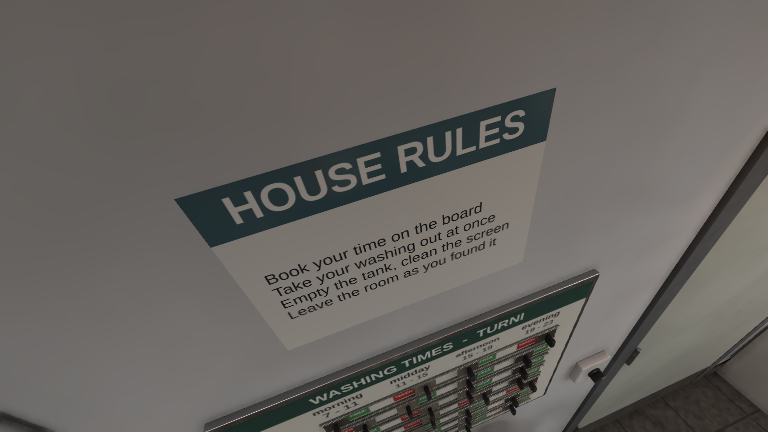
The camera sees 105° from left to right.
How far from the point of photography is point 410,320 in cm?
47.5

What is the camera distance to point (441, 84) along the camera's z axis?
26.9 cm

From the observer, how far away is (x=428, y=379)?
58.6 cm

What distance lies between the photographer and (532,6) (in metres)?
0.254

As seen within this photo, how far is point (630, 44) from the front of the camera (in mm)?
305

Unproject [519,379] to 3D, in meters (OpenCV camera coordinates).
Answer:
(0.333, 0.401, 0.731)

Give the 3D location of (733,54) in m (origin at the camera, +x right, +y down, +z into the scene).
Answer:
(0.418, -0.193, 0.357)

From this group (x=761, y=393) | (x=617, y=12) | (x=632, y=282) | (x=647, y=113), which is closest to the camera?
(x=617, y=12)

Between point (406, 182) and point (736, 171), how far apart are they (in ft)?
2.044

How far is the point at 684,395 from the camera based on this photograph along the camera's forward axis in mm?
1702

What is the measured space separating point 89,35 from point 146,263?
189 mm

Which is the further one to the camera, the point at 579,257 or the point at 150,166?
the point at 579,257

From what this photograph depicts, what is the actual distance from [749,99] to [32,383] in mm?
956

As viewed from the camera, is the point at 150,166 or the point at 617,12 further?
the point at 617,12

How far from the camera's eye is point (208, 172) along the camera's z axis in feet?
0.824

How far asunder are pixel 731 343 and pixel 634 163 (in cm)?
175.7

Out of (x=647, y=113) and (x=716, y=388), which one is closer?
(x=647, y=113)

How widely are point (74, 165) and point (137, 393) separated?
0.321 metres

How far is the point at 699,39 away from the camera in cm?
32.8

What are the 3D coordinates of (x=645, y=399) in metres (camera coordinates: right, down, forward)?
(1.384, 0.971, 1.577)

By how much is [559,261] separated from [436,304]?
230 millimetres

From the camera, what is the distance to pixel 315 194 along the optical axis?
29.3 cm

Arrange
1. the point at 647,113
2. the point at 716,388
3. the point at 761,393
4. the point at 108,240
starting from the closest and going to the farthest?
the point at 108,240 < the point at 647,113 < the point at 761,393 < the point at 716,388
